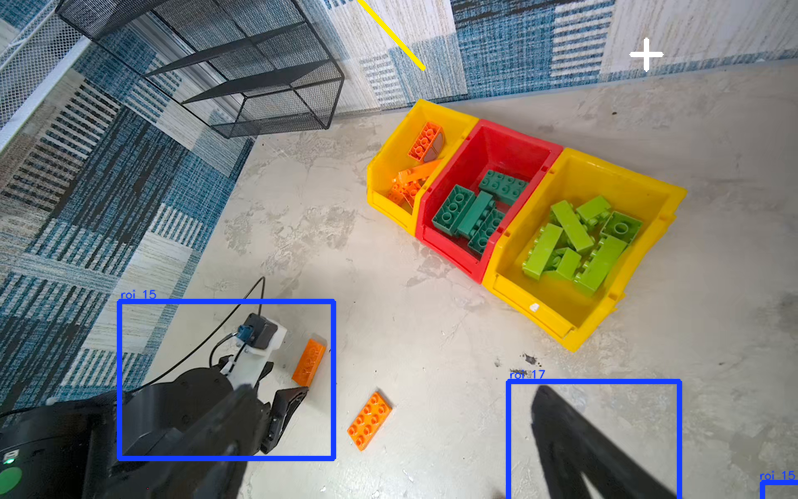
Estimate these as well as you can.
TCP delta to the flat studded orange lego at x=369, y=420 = left by 31 millimeters, down by 280 millimeters, forward by 179 millimeters
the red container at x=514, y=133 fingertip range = 367 millimeters
